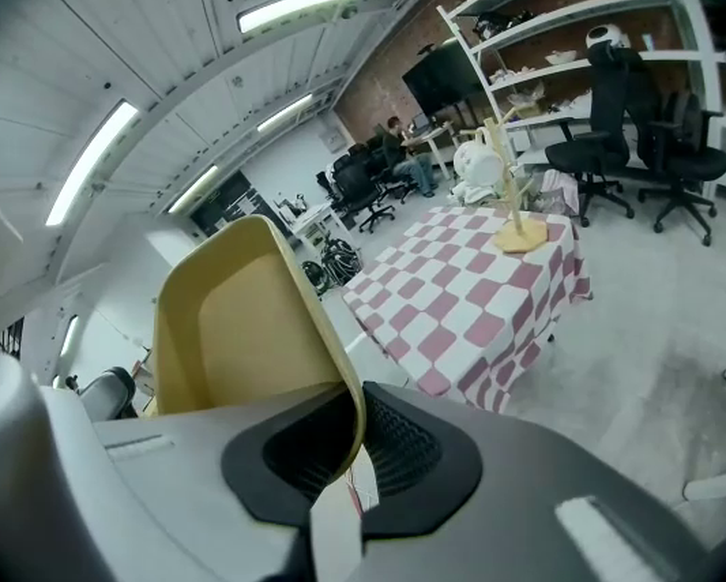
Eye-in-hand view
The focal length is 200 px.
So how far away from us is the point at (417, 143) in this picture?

273.7cm.

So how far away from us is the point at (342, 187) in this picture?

299.1cm.

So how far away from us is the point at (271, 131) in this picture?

390.6cm.

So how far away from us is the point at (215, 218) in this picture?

444.4cm.

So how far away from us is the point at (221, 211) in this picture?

444.2cm.

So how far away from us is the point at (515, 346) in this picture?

43.5cm.

